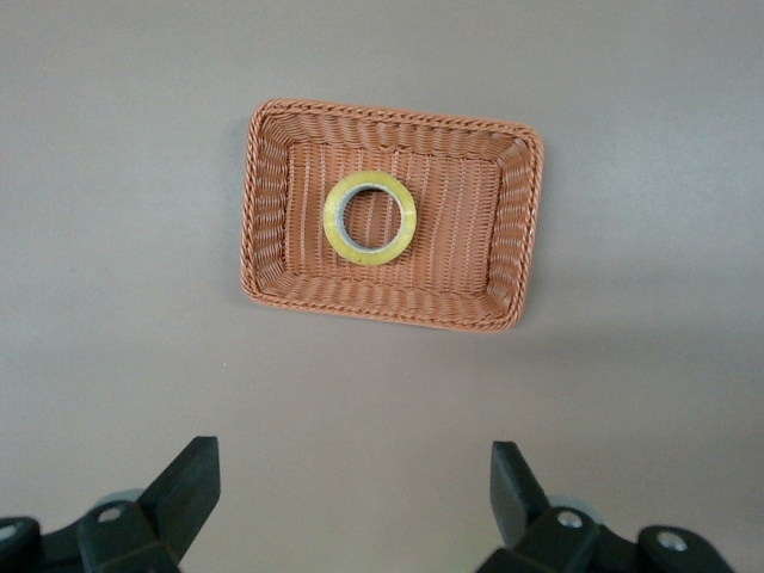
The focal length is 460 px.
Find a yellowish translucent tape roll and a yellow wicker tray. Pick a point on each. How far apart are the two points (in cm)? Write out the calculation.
Yellowish translucent tape roll: at (359, 182), depth ≈ 54.7 cm
Yellow wicker tray: at (470, 172), depth ≈ 58.8 cm
Offset across the image ≈ 14.1 cm
Depth offset = 58.8 - 54.7 = 4.1 cm
Straight-line distance = √(offset across the image² + depth offset²) = √(14.1² + 4.1²) = 14.7 cm
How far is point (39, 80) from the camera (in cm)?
60.6
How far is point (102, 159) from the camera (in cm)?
61.6
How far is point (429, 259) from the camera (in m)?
0.607
